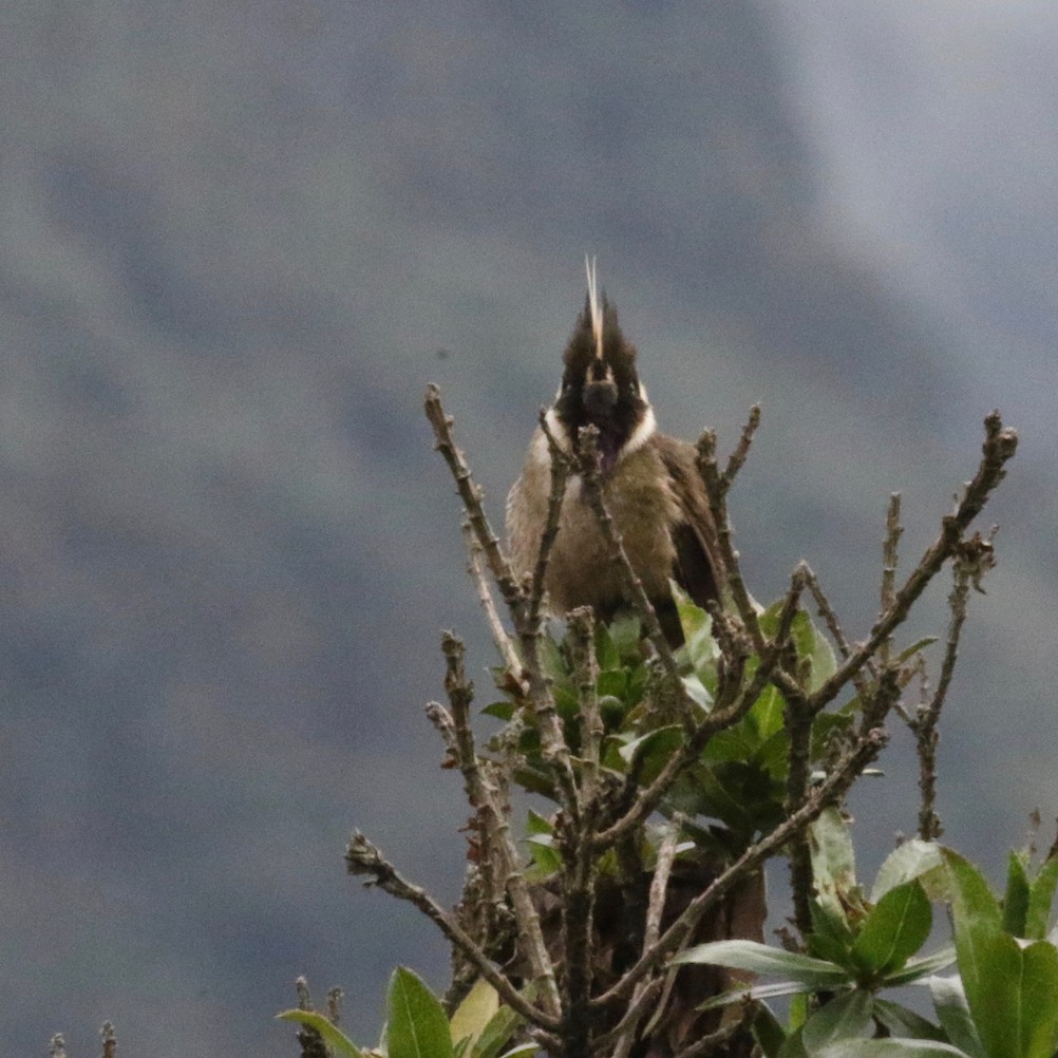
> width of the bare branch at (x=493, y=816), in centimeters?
0.8cm
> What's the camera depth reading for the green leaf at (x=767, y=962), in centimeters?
67.6cm
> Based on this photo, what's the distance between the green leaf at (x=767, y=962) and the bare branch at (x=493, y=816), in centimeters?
9.9cm
